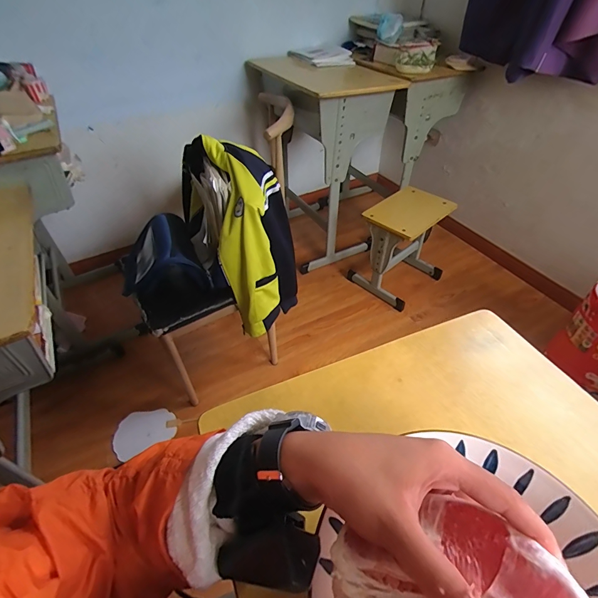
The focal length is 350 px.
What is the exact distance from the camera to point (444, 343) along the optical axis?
423mm

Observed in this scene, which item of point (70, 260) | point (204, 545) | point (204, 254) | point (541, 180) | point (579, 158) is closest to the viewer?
point (204, 545)

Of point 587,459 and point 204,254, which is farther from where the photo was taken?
point 204,254

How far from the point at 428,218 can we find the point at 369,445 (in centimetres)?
127.6

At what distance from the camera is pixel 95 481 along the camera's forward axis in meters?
0.275

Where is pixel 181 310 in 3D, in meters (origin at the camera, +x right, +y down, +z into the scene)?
(-0.324, 0.032, 0.961)

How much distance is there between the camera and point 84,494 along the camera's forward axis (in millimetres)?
265

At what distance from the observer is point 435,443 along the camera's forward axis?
8.14 inches

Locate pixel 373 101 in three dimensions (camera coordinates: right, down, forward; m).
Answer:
(0.269, -0.716, 1.264)

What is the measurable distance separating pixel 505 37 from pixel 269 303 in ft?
4.154

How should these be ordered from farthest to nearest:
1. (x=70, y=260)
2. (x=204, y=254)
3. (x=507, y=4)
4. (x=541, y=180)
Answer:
(x=70, y=260)
(x=541, y=180)
(x=507, y=4)
(x=204, y=254)

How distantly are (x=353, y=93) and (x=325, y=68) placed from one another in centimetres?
32.5

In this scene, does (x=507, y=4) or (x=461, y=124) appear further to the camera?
(x=461, y=124)

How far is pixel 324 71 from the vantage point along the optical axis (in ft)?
4.627

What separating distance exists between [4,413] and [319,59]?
69.78 inches

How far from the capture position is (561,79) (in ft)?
3.944

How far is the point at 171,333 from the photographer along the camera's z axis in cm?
94.8

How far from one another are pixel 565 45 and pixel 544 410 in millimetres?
1279

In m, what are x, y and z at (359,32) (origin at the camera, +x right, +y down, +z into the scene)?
(0.278, -1.224, 1.602)

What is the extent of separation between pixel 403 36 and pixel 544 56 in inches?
20.20

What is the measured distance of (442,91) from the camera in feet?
4.529

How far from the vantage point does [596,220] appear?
133.0 centimetres

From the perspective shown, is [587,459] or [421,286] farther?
[421,286]
